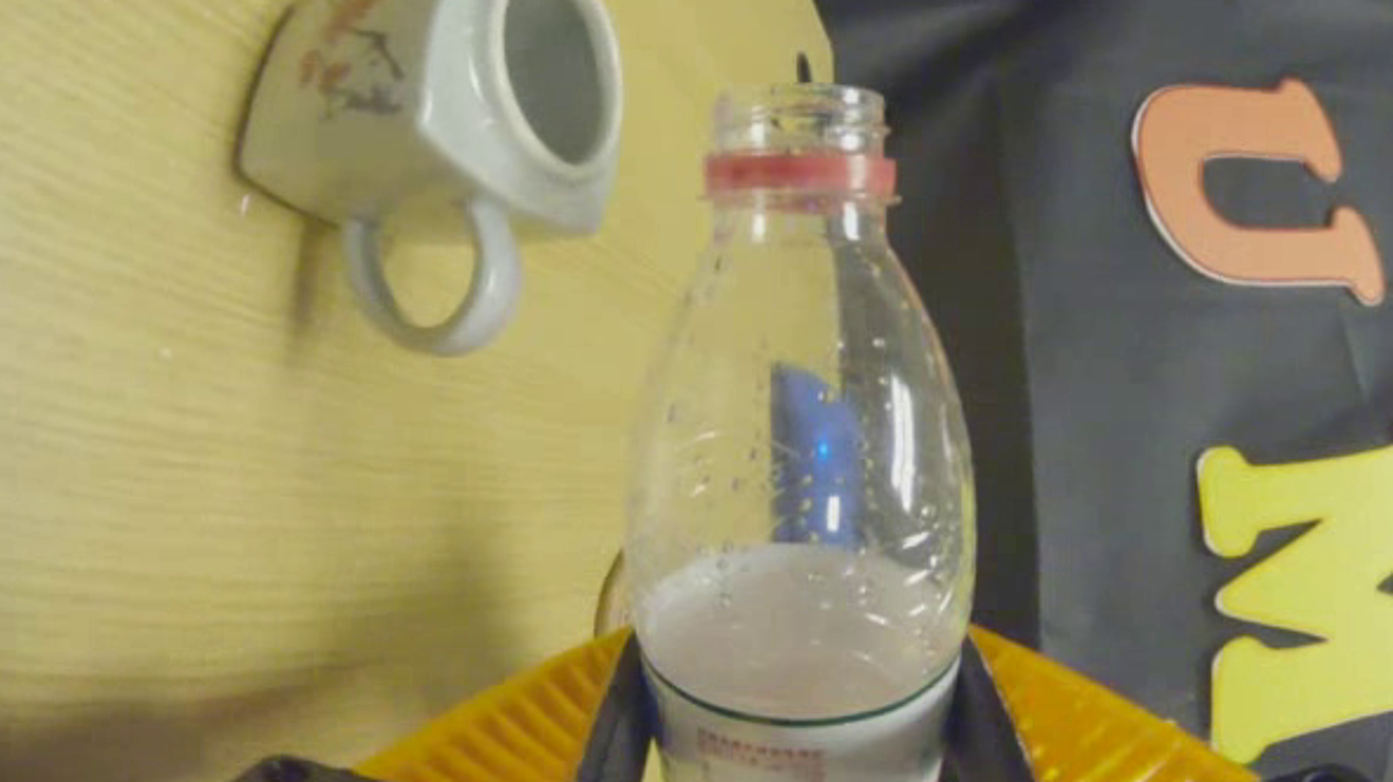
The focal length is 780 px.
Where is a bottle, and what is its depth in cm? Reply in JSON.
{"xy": [802, 493], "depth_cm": 10.6}
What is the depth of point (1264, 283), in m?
0.647
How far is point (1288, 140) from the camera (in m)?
0.633
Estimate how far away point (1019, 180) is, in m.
0.704
